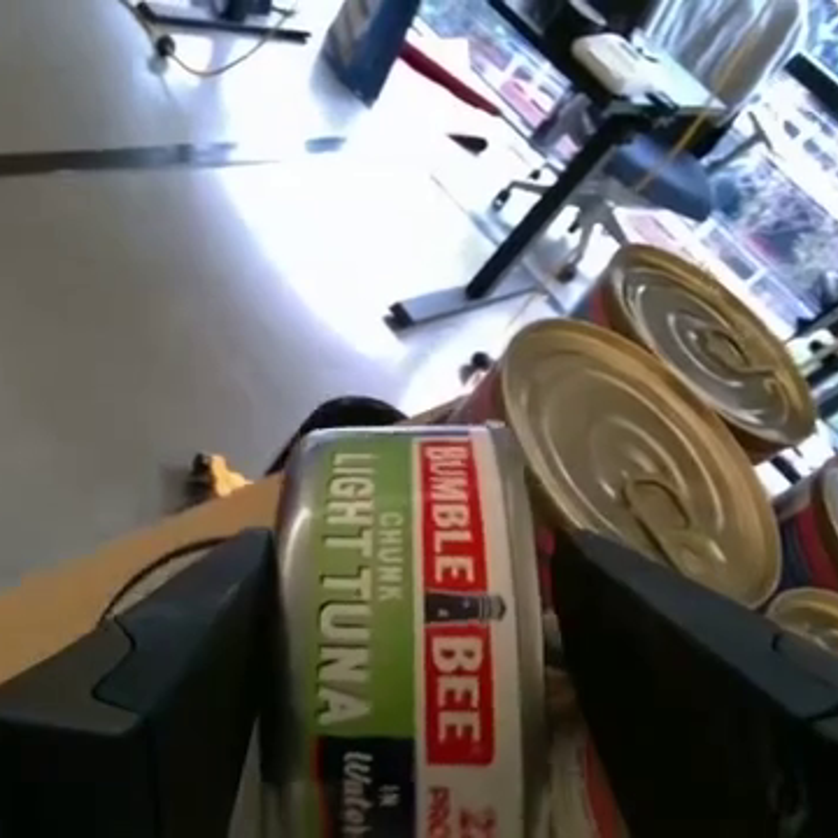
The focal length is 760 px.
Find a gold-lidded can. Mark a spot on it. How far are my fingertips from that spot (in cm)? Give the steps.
Where the fingertips would meet: pixel (395, 558), depth ≈ 11.0 cm
Gold-lidded can: pixel (657, 301), depth ≈ 25.2 cm
Forward = object depth - fingertip depth = 25.2 - 11.0 = 14.2 cm
Right of the fingertips ≈ 10.1 cm
Down from the fingertips ≈ -6.1 cm
Straight-line distance = √(forward² + right² + down²) = √(14.2² + 10.1² + (-6.1)²) = 18.5 cm
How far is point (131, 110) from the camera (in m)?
1.969
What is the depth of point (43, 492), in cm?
124.8
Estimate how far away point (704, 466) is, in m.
0.198
